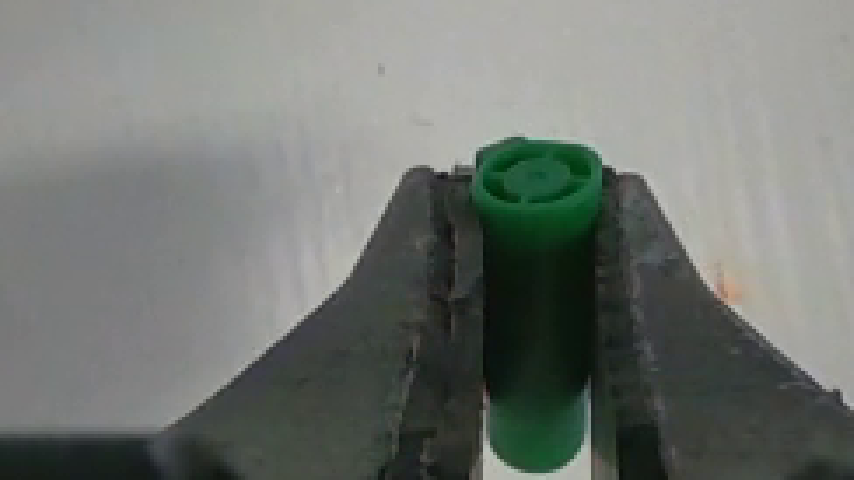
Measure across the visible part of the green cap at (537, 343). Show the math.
Real size: about 3.5 cm
Edge pixels: (537, 141), (537, 471)
Size in the image = 471 - 141 = 330 px
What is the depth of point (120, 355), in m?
0.199
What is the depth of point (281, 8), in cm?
21.6
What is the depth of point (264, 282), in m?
0.209
